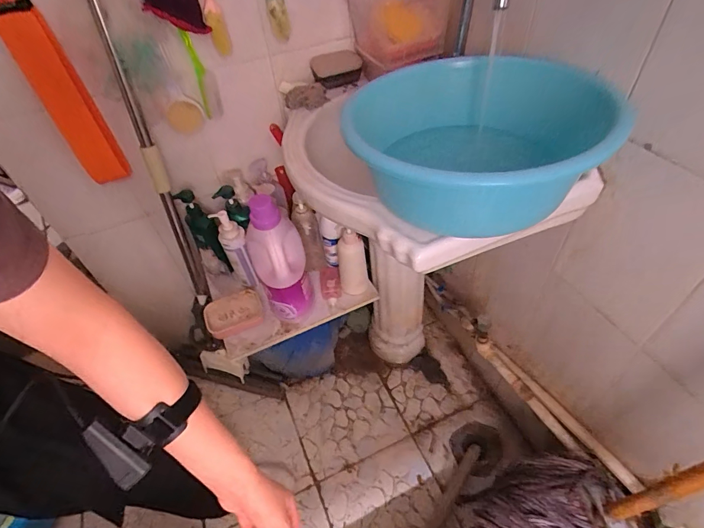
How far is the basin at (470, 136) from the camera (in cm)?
55.5
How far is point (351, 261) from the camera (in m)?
0.894
